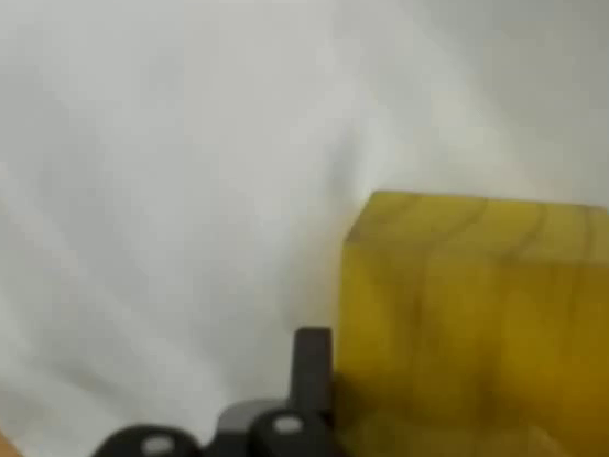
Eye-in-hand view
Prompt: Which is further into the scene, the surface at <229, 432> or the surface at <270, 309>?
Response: surface at <270, 309>

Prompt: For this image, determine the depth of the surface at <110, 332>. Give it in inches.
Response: 8.0

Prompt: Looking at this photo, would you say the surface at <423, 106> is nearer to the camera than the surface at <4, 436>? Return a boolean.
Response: true

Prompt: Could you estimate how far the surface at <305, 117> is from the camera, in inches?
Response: 7.3

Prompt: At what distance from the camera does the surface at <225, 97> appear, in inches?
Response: 7.4

